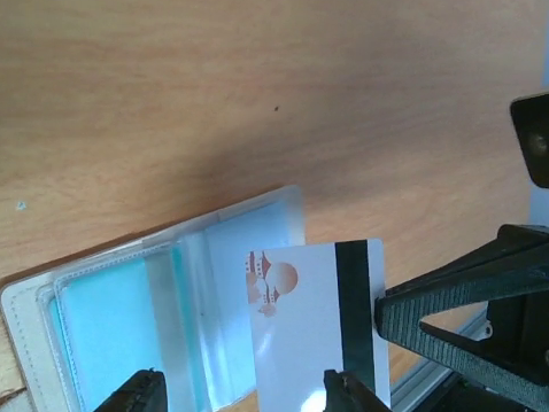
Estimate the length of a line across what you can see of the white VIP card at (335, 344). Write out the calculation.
Real size: about 5.1 cm
Edges: (254, 353), (383, 340)
Apparent size = sqrt((383 - 254)^2 + (353 - 340)^2) = 130 px
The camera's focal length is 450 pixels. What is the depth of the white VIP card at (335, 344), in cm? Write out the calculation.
Depth = focal length * real size / apparent size = 450 * 5.1 / 130 = 17.7 cm
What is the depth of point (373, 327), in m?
0.18
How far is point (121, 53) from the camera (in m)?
0.17
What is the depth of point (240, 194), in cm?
22.9
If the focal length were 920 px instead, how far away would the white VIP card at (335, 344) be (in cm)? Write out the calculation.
Depth = focal length * real size / apparent size = 920 * 5.1 / 130 = 36.1 cm
